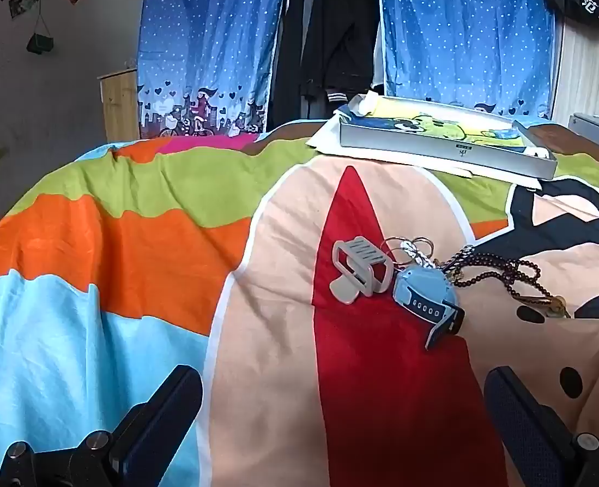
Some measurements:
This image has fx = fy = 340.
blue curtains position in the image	212,14
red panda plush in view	False.
